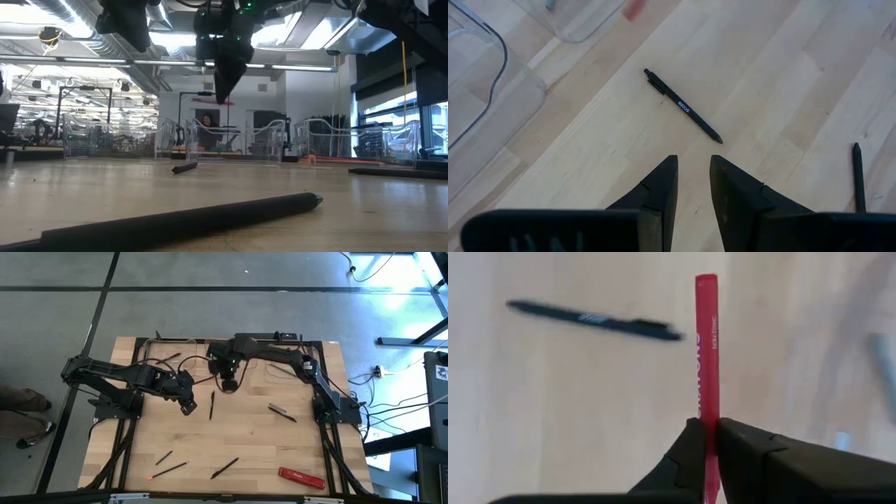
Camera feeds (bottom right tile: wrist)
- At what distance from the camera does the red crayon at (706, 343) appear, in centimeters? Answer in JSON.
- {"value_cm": 9.7}
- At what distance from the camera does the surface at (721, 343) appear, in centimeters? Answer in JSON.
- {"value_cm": 22.9}
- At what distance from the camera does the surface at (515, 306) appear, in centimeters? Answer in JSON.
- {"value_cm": 23.4}
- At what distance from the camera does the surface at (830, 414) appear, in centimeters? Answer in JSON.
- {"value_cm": 22.9}
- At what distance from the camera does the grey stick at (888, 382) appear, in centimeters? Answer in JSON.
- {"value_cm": 22.5}
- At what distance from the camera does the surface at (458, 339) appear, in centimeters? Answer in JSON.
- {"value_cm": 24.0}
